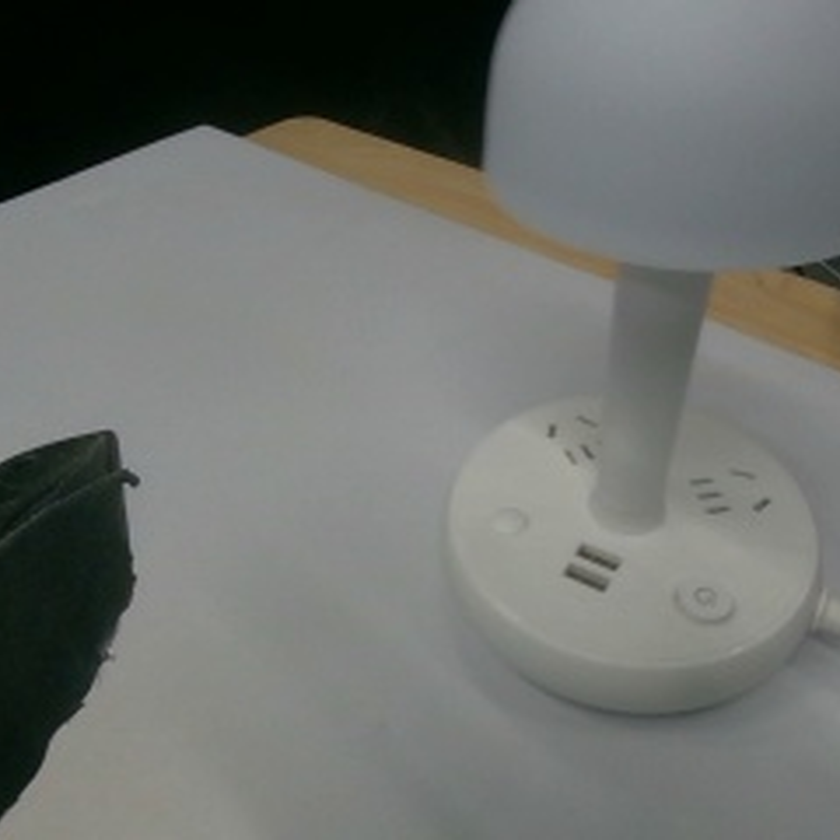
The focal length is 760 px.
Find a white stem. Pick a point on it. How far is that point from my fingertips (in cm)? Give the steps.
Where the fingertips would meet: pixel (478, 478), depth ≈ 11.2 cm
White stem: pixel (659, 309), depth ≈ 18.5 cm
Forward = object depth − fingertip depth = 18.5 − 11.2 = 7.3 cm
Right of the fingertips ≈ 5.0 cm
Down from the fingertips ≈ -3.6 cm
Straight-line distance = √(forward² + right² + down²) = √(7.3² + 5.0² + (-3.6)²) = 9.6 cm
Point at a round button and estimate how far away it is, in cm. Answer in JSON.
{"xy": [705, 603], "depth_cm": 21.3}
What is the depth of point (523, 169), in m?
0.153
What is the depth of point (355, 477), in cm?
30.5
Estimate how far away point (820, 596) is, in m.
0.222
